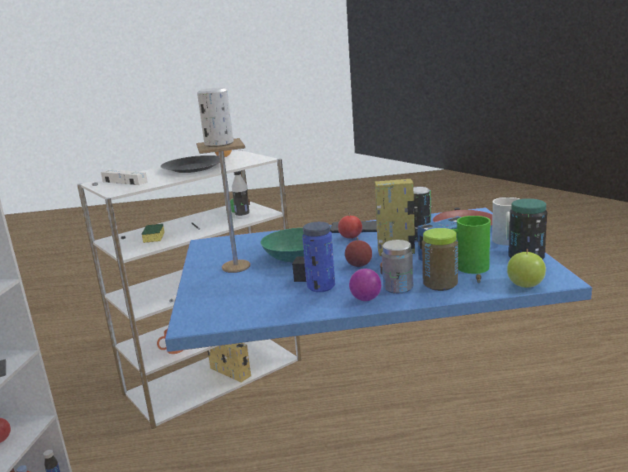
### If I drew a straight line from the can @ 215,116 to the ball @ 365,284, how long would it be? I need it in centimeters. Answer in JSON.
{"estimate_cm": 49}

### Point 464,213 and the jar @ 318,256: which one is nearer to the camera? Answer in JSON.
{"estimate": "jar @ 318,256"}

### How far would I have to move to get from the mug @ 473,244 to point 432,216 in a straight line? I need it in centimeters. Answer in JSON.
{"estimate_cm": 43}

